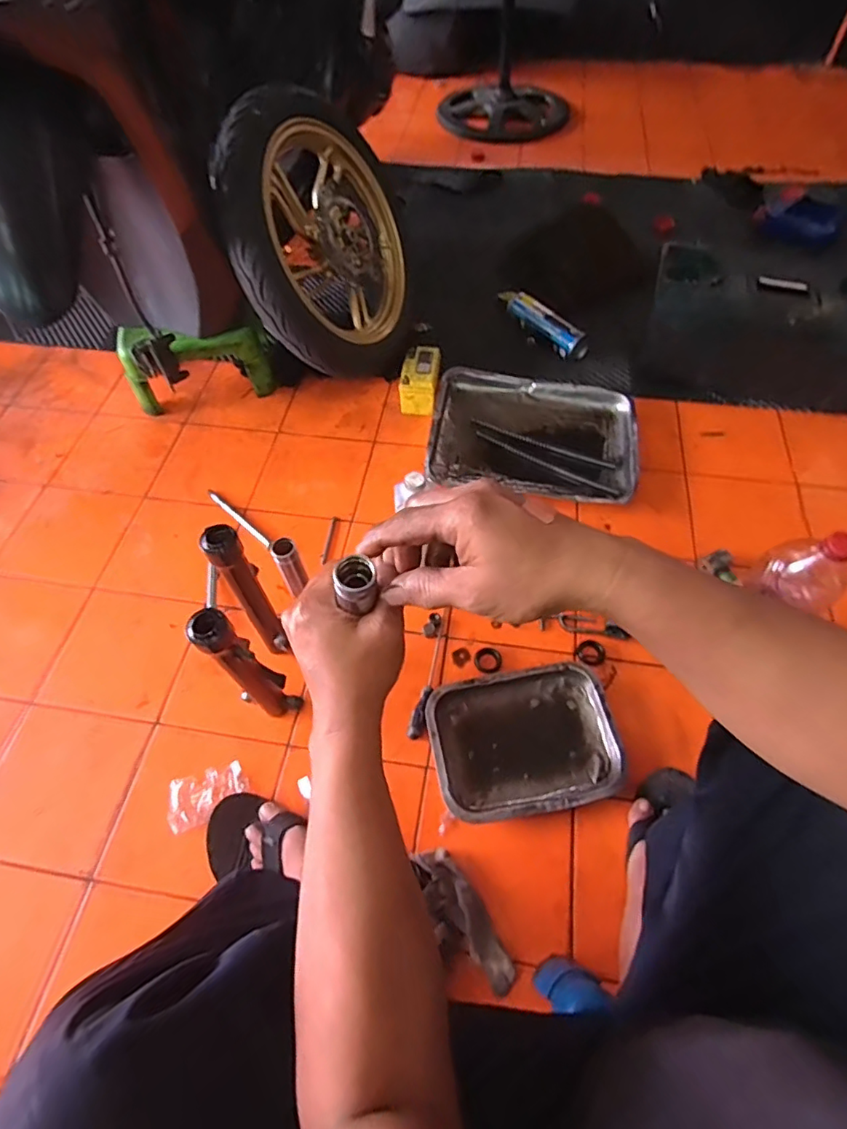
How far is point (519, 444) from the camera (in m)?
1.019
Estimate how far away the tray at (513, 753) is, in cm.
75.2
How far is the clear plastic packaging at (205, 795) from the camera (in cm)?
73.6
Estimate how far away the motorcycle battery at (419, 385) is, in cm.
110.8
